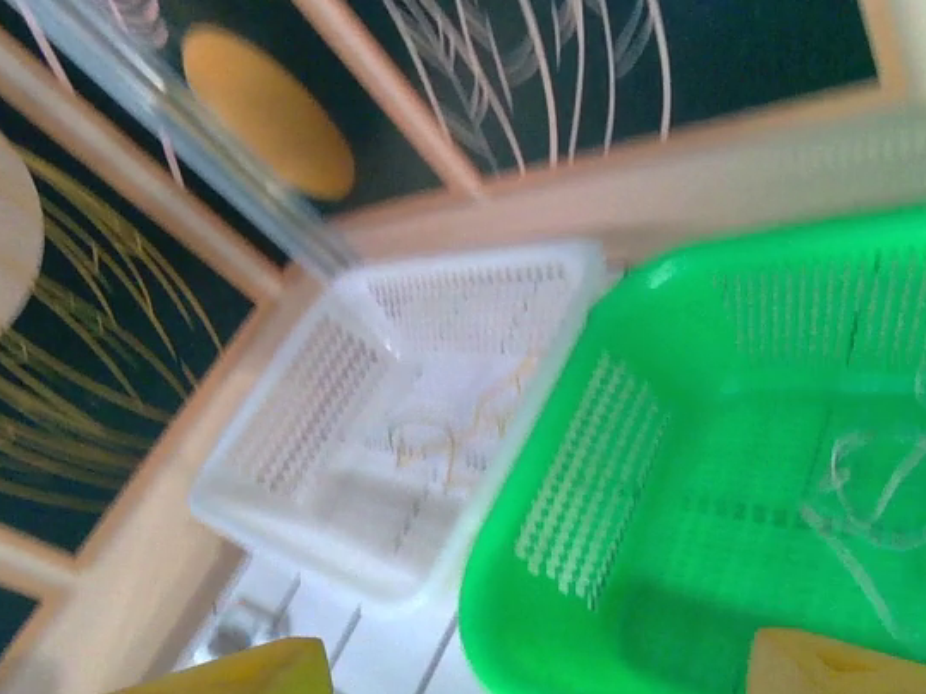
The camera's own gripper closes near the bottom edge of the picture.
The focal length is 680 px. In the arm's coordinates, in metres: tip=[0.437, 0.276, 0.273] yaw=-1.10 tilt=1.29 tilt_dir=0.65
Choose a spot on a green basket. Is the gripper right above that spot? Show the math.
Green basket: pixel (645, 540)
Going straight down, the gripper lands: below the picture
Error right in the picture ≈ -0.075 m
Error up in the picture ≈ 0.186 m
Picture right, in the arm's axes = (cos(yaw), sin(yaw)) = (cos(-1.10), sin(-1.10)) = (0.454, -0.891)
Picture up, in the arm's axes = (-sin(yaw), cos(yaw)) = (0.891, 0.454)
Move = error right * picture right + error up * picture up = -0.075 * (0.454, -0.891) + 0.186 * (0.891, 0.454) = (0.132, 0.151) m
New position = tip + move = (0.437, 0.276) + (0.132, 0.151) = (0.569, 0.427) m
Length of the move = sqrt(0.132^2 + 0.151^2) = 0.201 m
Lined up (within 0.02 m)? 0.201 >= 0.02, so no
